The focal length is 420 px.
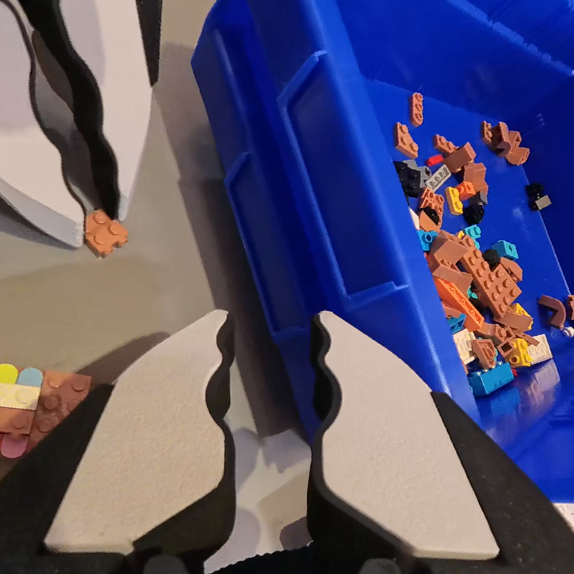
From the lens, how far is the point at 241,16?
193mm

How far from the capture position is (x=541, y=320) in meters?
0.290

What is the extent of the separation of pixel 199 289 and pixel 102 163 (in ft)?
0.217

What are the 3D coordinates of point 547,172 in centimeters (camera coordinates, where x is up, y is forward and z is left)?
(8.3, 34.4, -20.1)

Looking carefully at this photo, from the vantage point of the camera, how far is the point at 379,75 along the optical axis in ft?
0.836

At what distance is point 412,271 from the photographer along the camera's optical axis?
127mm

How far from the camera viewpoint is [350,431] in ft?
0.265

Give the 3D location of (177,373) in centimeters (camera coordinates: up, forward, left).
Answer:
(-2.1, 9.6, 2.6)

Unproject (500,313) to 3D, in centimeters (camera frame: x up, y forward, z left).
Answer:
(-1.7, 23.2, -11.6)

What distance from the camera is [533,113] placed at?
35.1 cm

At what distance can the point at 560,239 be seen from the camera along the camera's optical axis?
1.114 feet

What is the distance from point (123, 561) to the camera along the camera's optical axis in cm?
5.6

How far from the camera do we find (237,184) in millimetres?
191
